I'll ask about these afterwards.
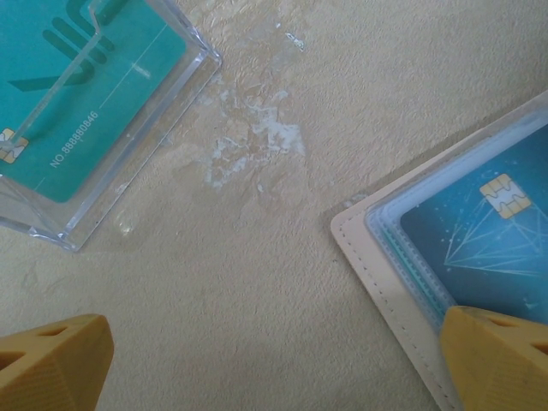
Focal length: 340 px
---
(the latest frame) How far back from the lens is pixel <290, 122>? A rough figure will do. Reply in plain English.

The distance from the camera to pixel <290, 122> is 132 millimetres.

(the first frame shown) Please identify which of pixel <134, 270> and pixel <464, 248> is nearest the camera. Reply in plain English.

Comparing pixel <134, 270> with pixel <464, 248>, the nearer to the camera is pixel <464, 248>.

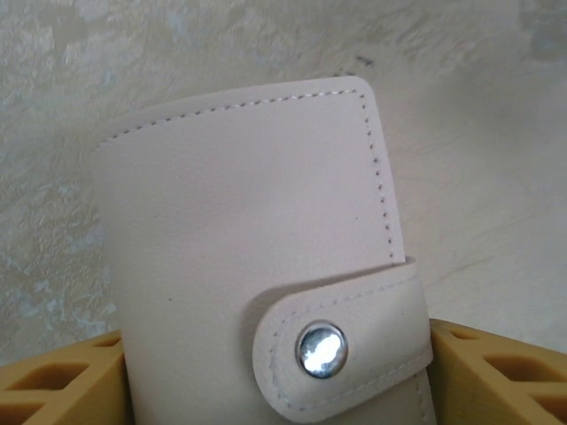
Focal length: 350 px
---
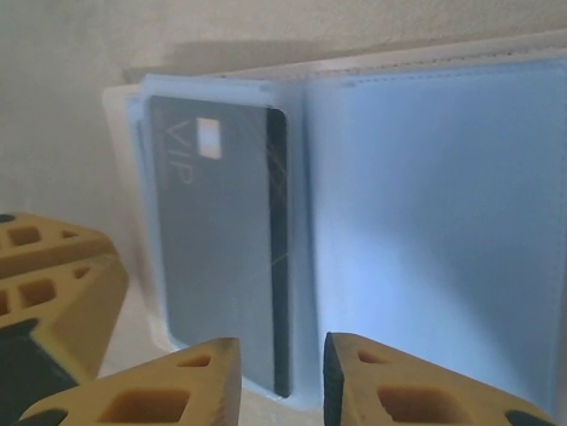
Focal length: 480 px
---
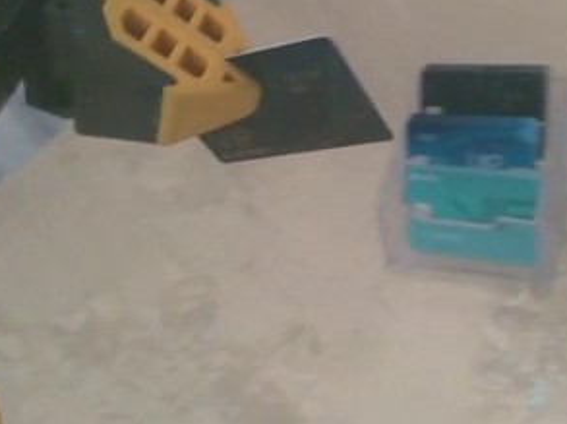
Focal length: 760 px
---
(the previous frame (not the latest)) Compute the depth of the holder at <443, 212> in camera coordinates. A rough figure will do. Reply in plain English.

The holder at <443, 212> sits 109 millimetres from the camera.

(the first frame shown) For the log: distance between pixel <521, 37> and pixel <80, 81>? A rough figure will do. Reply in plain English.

Pixel <521, 37> and pixel <80, 81> are 163 millimetres apart.

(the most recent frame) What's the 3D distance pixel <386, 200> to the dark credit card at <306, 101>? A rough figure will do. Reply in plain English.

The distance of pixel <386, 200> from the dark credit card at <306, 101> is about 265 millimetres.

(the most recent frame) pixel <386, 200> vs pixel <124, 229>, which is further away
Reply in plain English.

Depth comparison of pixel <386, 200> and pixel <124, 229>: the farther is pixel <124, 229>.

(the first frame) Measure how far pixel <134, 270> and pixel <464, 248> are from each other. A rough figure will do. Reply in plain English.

Measured in 3D, the distance from pixel <134, 270> to pixel <464, 248> is 117 millimetres.

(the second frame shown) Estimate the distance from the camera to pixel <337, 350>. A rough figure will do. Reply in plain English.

Looking through the camera, pixel <337, 350> is about 60 millimetres away.

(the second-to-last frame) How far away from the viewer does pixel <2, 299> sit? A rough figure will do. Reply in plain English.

Seen from the camera, pixel <2, 299> lies at a depth of 146 millimetres.

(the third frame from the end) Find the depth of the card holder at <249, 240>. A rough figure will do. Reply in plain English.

The card holder at <249, 240> has a depth from the camera of 63 millimetres.

